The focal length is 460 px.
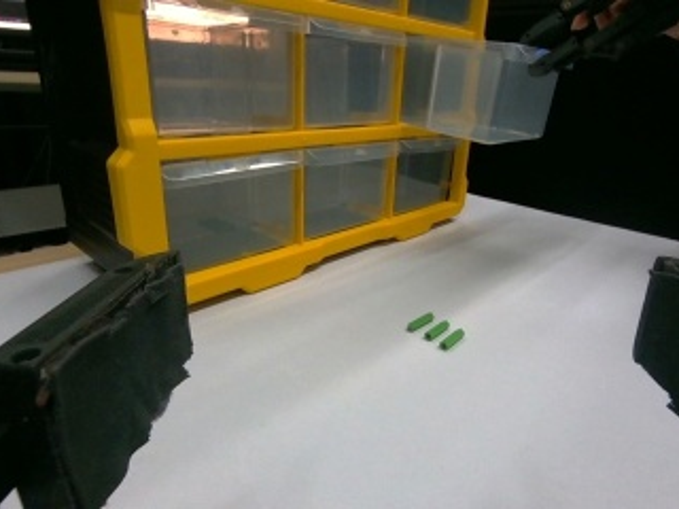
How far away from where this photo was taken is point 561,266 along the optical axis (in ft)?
1.454

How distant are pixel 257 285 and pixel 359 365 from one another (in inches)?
4.82

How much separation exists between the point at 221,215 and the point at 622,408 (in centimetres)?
28.9

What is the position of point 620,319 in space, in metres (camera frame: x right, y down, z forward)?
(0.221, 0.051, 0.347)

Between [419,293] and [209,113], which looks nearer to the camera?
[209,113]

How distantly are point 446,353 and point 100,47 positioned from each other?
0.910ft

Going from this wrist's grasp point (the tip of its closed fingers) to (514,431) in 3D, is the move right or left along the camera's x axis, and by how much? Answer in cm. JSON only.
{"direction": "right", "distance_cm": 7.4}

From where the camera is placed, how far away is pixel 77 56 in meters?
0.300

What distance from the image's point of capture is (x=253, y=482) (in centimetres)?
20.2

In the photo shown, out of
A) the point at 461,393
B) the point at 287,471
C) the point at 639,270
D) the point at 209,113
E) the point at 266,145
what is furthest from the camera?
the point at 639,270

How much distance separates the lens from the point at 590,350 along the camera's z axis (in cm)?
30.4

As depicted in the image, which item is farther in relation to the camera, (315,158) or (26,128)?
(26,128)

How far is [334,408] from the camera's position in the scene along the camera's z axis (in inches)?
9.72

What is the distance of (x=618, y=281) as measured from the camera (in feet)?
1.350

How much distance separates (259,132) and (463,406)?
0.769 ft

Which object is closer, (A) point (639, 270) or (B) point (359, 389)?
(B) point (359, 389)

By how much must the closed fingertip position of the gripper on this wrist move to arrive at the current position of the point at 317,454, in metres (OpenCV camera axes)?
(-0.027, 0.086, 0.104)

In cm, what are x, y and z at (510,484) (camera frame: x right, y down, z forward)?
(7.7, 10.4, 20.3)

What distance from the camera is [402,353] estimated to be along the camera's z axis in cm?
29.7

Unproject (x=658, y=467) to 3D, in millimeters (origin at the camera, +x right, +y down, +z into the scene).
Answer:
(156, 104, 213)

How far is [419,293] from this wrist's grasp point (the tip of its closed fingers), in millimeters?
271

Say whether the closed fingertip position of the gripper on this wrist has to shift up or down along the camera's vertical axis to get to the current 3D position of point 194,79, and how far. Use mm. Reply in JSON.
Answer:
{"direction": "up", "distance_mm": 119}

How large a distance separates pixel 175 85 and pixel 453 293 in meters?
0.256

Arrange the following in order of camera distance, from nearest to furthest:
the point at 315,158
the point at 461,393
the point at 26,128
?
the point at 461,393 < the point at 315,158 < the point at 26,128

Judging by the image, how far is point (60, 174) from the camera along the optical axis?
1.237 feet

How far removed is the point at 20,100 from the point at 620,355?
2.147 m

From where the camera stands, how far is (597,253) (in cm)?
47.9
